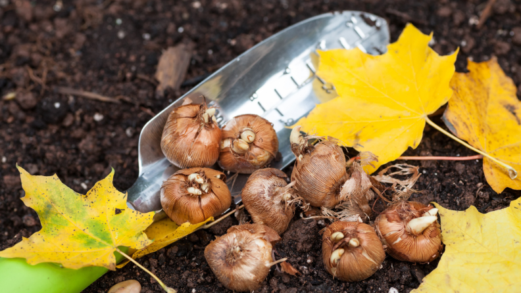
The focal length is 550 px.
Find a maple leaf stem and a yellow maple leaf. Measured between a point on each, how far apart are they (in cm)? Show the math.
Maple leaf stem: at (447, 133), depth ≈ 27.7 cm
Yellow maple leaf: at (383, 96), depth ≈ 28.0 cm
Offset across the image ≈ 3.7 cm
Depth offset = 28.0 − 27.7 = 0.3 cm
Distance = √(offset across the image² + depth offset²) = √(3.7² + 0.3²) = 3.7 cm
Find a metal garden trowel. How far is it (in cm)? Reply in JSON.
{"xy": [262, 90], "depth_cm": 30.7}
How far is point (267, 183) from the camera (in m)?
0.261
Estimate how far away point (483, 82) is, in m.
0.291
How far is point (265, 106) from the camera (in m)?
0.305
